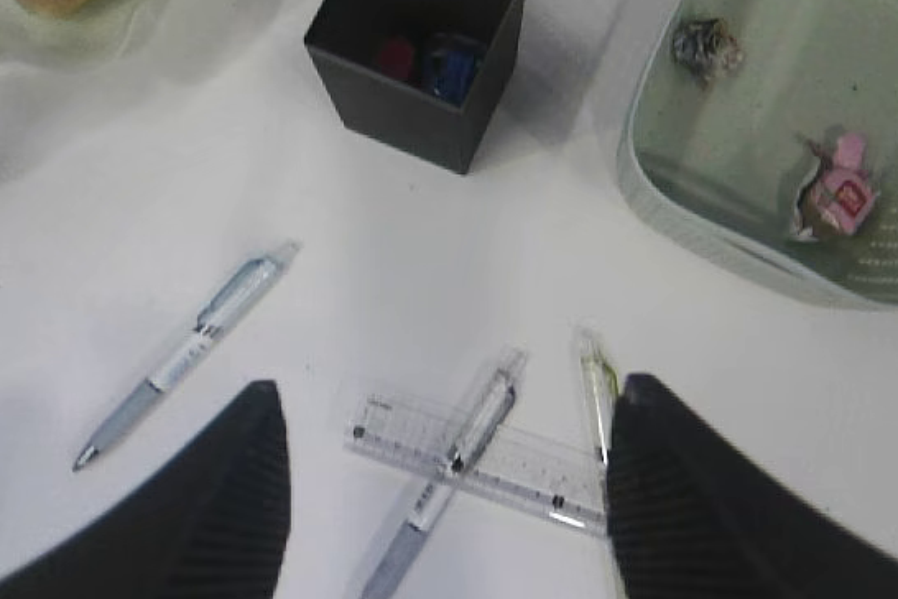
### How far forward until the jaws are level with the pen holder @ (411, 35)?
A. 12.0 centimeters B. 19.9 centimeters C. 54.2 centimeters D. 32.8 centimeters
D. 32.8 centimeters

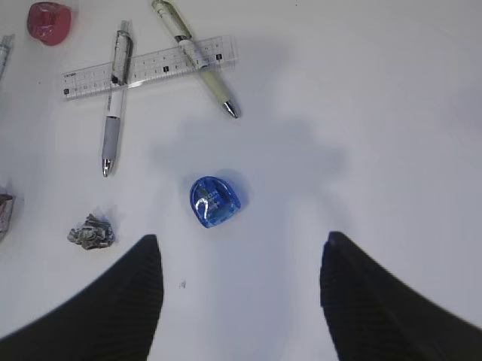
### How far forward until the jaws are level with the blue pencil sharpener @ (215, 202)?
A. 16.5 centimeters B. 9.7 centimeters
A. 16.5 centimeters

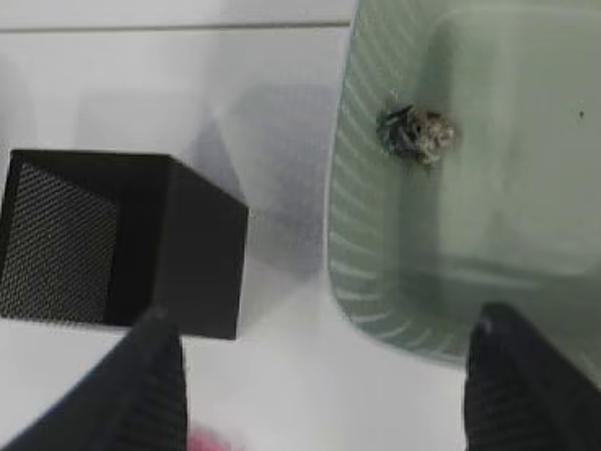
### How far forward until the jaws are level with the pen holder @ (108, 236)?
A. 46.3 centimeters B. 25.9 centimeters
B. 25.9 centimeters

